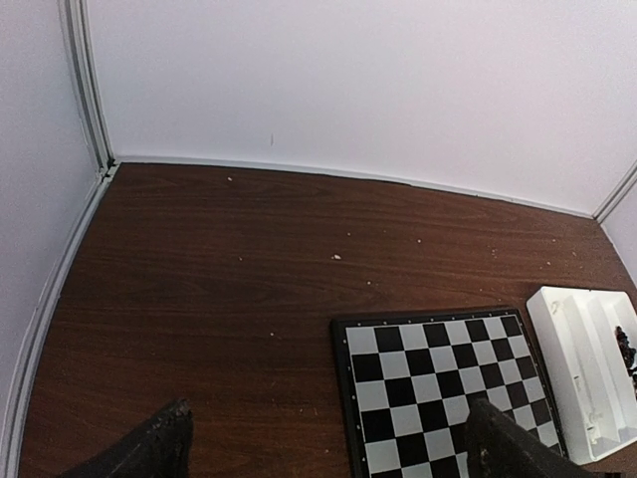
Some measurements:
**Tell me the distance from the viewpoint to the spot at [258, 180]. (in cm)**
51.7 cm

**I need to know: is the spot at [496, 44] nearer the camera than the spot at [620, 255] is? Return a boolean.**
True

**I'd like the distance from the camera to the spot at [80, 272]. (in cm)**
35.0 cm

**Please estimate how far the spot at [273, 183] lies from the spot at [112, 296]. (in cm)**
29.3 cm

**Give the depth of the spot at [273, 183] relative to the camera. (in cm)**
51.9 cm

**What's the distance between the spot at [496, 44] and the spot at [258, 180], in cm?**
44.4 cm

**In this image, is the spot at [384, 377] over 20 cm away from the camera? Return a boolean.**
True

